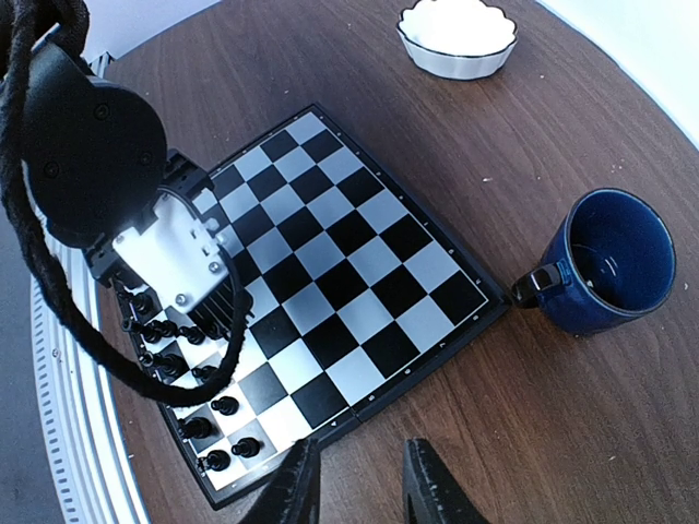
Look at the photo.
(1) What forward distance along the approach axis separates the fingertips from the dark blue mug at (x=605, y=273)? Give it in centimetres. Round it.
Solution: about 17cm
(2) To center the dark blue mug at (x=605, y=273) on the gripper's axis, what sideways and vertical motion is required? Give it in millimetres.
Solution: right 206mm; down 28mm
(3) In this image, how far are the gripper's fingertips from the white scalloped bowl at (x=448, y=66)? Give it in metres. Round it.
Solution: about 0.38m
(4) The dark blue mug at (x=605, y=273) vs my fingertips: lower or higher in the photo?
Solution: higher
